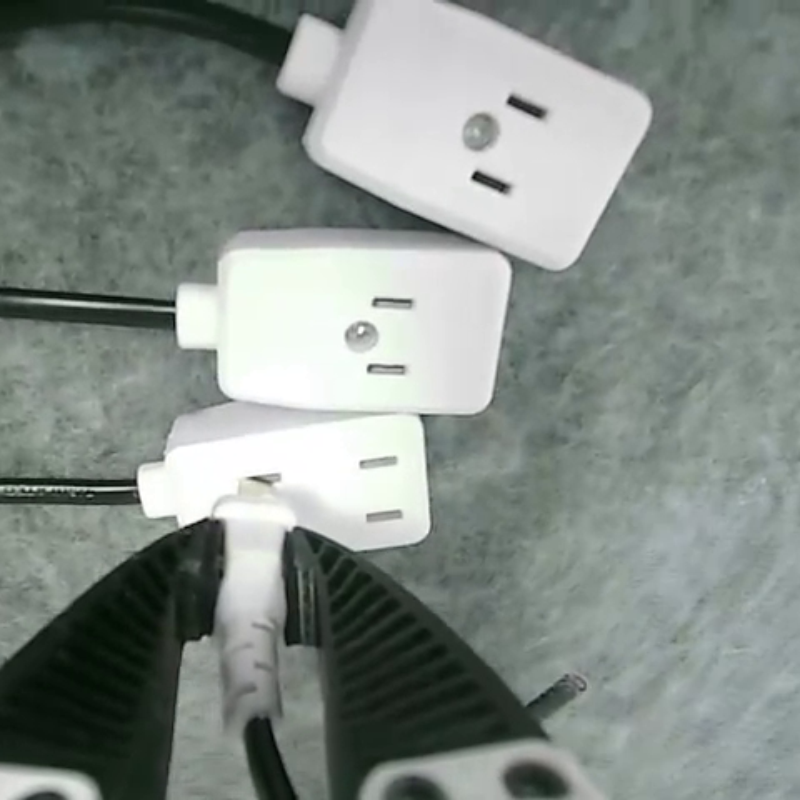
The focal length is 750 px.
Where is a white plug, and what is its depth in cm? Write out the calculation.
Position in the image: (474, 125)
Edges: (294, 40), (611, 193)
Apparent size = √((611 − 294)² + (193 − 40)²) = 352 px
True size ≈ 5.8 cm
Distance from the camera = focal length × true size ÷ apparent size = 750 × 5.8 ÷ 352 = 12.4 cm
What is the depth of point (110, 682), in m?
0.091
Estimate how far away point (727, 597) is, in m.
0.182
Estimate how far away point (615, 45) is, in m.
0.131
